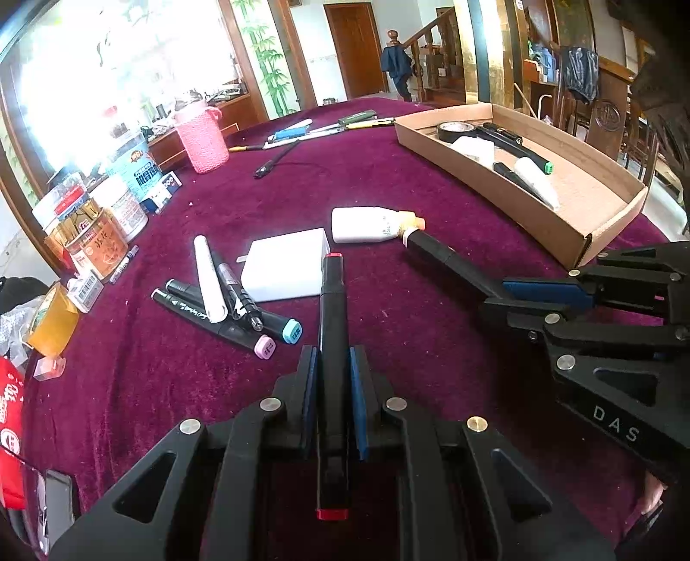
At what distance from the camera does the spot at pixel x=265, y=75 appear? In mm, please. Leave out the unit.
1009
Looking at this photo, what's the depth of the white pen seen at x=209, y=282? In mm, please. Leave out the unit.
178
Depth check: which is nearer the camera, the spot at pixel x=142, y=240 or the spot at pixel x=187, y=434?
spot at pixel x=187, y=434
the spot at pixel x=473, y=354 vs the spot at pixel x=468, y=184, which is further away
spot at pixel x=468, y=184
